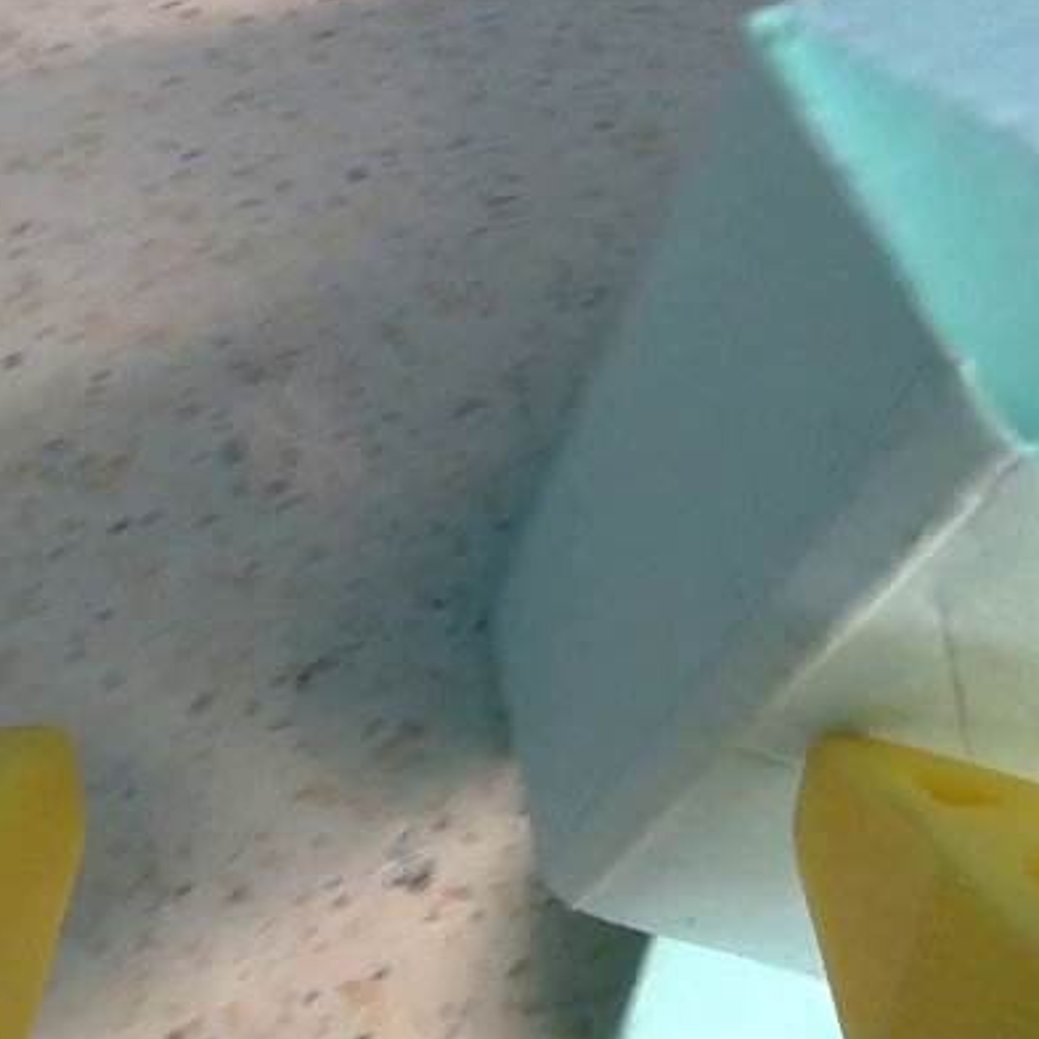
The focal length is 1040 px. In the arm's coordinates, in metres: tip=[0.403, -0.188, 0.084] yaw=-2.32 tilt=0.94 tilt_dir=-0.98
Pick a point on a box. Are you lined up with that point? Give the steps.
Box: at (769, 489)
Where the gripper would land if it went straight down: (300, 823)
Offset right in the picture ≈ 0.023 m
Offset up in the picture ≈ 0.024 m
Picture right, in the arm's axes = (cos(yaw), sin(yaw)) = (cos(-2.32), sin(-2.32)) = (-0.681, -0.732)
Picture up, in the arm's axes = (-sin(yaw), cos(yaw)) = (0.732, -0.681)
Move = offset right × picture right + offset up × picture up = 0.023 × (-0.681, -0.732) + 0.024 × (0.732, -0.681) = (0.002, -0.033) m
New position = tip + move = (0.403, -0.188) + (0.002, -0.033) = (0.405, -0.221) m
Distance to move = √(0.002² + (-0.033)²) = 0.033 m
Lined up (within 0.02 m)? 0.033 ≥ 0.02, so no
